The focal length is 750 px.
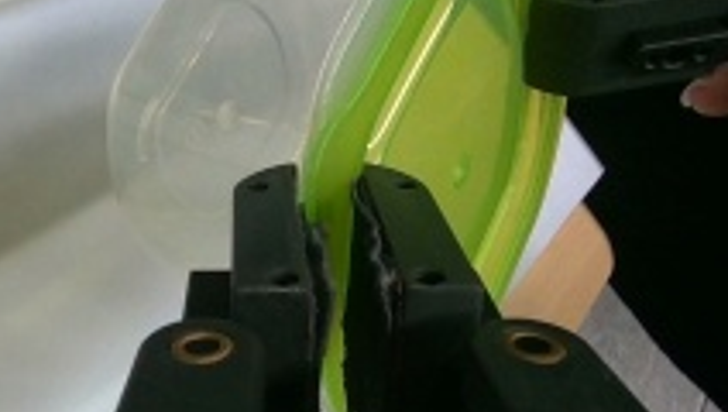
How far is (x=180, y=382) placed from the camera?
0.210 ft

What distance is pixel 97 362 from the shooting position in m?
0.238

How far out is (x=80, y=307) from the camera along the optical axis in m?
0.241

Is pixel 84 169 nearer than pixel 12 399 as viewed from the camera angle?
No

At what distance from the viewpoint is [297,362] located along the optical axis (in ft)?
0.258

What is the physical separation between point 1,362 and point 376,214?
0.568ft

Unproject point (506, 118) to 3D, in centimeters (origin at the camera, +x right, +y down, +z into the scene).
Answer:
(3.1, -2.0, 17.6)

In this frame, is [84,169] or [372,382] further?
[84,169]

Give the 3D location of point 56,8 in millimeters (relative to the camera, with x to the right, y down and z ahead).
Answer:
(-123, -80, 285)

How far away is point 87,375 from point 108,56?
0.430ft

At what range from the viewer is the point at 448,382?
80 mm

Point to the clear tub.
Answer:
(245, 87)

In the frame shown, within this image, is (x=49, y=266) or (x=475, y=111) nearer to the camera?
(x=475, y=111)

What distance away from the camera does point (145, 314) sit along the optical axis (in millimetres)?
256

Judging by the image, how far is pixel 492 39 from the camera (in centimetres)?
16.6

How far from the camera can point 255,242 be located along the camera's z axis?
0.087 meters

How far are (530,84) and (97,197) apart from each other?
0.534 ft

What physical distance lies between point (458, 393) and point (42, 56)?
0.802ft
